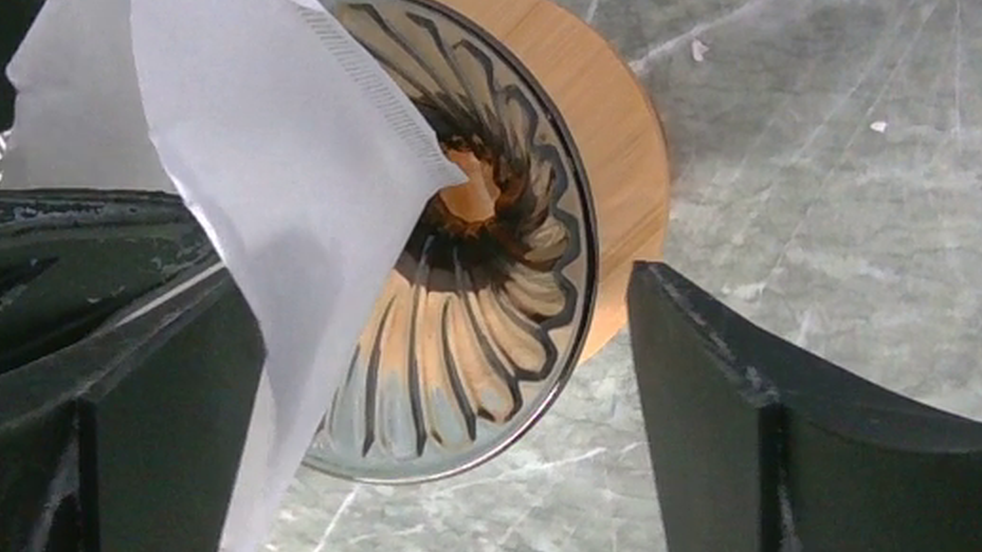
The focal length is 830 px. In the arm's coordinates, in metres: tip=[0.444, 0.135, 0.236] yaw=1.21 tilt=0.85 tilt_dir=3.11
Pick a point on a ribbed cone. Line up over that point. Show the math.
Ribbed cone: at (497, 234)
Where the gripper would land: (653, 175)
Offset right in the picture ~ -0.019 m
Offset up in the picture ~ -0.005 m
Picture right, in the arm's axes = (cos(yaw), sin(yaw)) = (cos(1.21), sin(1.21)) = (0.353, 0.936)
Picture up, in the arm's axes = (-sin(yaw), cos(yaw)) = (-0.936, 0.353)
Move = offset right * picture right + offset up * picture up = -0.019 * (0.353, 0.936) + (-0.005) * (-0.936, 0.353) = (-0.002, -0.020) m
Target = tip + move = (0.444, 0.135) + (-0.002, -0.020) = (0.442, 0.115) m
Length of the move = sqrt((-0.002)**2 + (-0.020)**2) = 0.02010 m
Lined up before the move (within 0.02 m)? 0.02010 >= 0.02, so no
